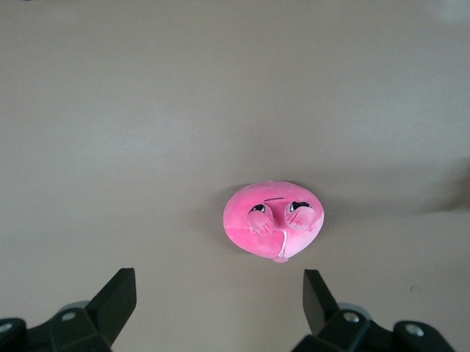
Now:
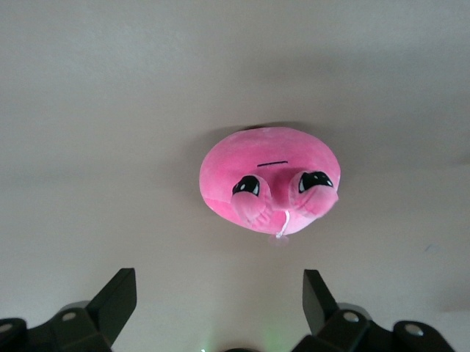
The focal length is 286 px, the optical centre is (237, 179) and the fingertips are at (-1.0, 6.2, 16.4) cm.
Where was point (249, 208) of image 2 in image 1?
[258, 219]
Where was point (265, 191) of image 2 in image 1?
[268, 212]
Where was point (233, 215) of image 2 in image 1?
[247, 238]
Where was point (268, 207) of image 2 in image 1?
[270, 221]
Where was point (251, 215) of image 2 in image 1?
[259, 223]
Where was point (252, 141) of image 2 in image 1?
[261, 187]
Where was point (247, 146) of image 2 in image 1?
[257, 189]
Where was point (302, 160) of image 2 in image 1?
[294, 197]
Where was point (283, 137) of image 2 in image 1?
[281, 185]
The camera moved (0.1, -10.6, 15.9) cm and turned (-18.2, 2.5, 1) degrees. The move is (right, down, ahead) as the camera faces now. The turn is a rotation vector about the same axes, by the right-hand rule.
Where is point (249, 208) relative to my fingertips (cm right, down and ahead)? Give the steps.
Match in image 1: (258, 219)
Lens distortion: small
With the camera's turn undone = (258, 219) rotated by (18.2, -2.5, -1) degrees = (245, 127)
Disparity in y = 127 − 208 = -81 px
Pixels from centre = 127 − 179 = -52 px
Depth = (focal length × move down − pixels from centre × move ahead) ÷ disparity = (286 × (-10.6) − (-52) × 15.9) ÷ (-81) = (-3031.6 − (-826.8)) ÷ (-81) = -2204.8 ÷ (-81) = 27.2 cm
Right of the camera = (x − centre x) × depth ÷ focal length = (249 − 237) × 27.2 ÷ 286 = 1.1 cm
Down from the camera = (y − centre y) × depth ÷ focal length = (208 − 179) × 27.2 ÷ 286 = 2.8 cm
From the fingertips = (right, down, depth) − fingertips = (1.1, 2.8, 27.2) − (-1.0, 6.2, 16.4) = (2.1, -3.4, 10.8) cm
Between the fingers? no
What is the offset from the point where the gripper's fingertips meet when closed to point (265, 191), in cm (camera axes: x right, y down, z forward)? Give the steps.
Match in image 1: (268, 212)
Lens distortion: small
With the camera's turn undone = (268, 212) rotated by (18.2, -2.5, -1) degrees = (255, 120)
Disparity in y = 120 − 191 = -71 px
Pixels from centre = 120 − 179 = -59 px
Depth = (focal length × move down − pixels from centre × move ahead) ÷ disparity = (286 × (-10.6) − (-59) × 15.9) ÷ (-71) = (-3031.6 − (-938.1)) ÷ (-71) = -2093.5 ÷ (-71) = 29.5 cm
Right of the camera = (x − centre x) × depth ÷ focal length = (265 − 237) × 29.5 ÷ 286 = 2.9 cm
Down from the camera = (y − centre y) × depth ÷ focal length = (191 − 179) × 29.5 ÷ 286 = 1.2 cm
From the fingertips = (right, down, depth) − fingertips = (2.9, 1.2, 29.5) − (-1.0, 6.2, 16.4) = (3.9, -5.0, 13.1) cm
Between the fingers? no
